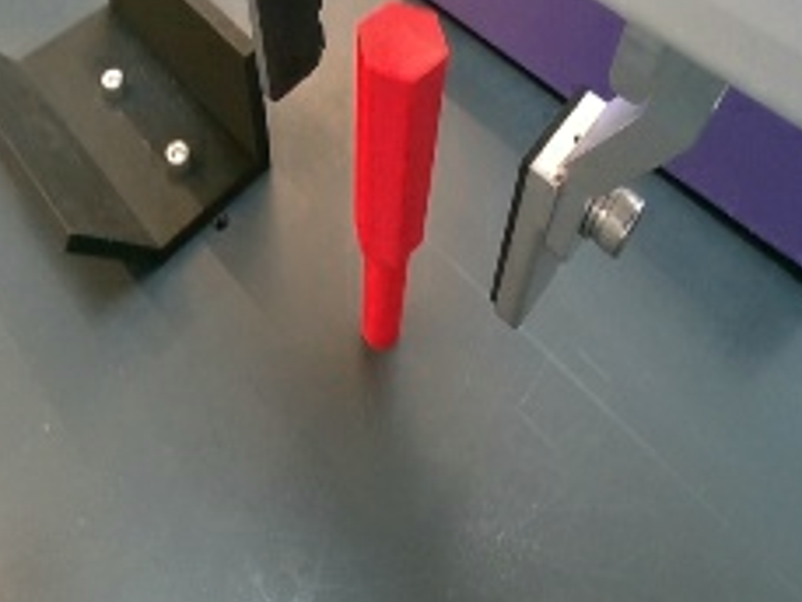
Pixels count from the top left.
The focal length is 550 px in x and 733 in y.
Q1. Hey, how wide's the red stick?
A1. I'd say 19 mm.

